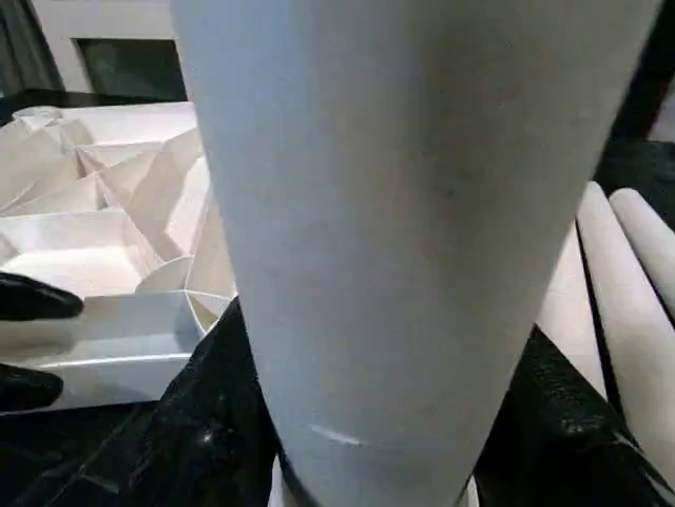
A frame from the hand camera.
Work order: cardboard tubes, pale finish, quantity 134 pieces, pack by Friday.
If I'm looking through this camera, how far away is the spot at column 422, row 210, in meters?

Roughly 0.042 m from the viewpoint.

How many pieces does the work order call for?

The work order calls for 134 pieces.

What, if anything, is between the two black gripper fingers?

Nothing that can be seen

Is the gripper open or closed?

The gripper looks open, with a gap between its two black fingertips.

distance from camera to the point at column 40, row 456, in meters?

The depth is 0.186 m.

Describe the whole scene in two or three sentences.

A pale, smooth, rounded object like a tube stands close to the camera in the middle of the view. To the left are white open containers with angled dividers, with two black fingertips at the edge, and to the right lie more pale tubes. Shiny black sheeting covers much of the surface beneath them.

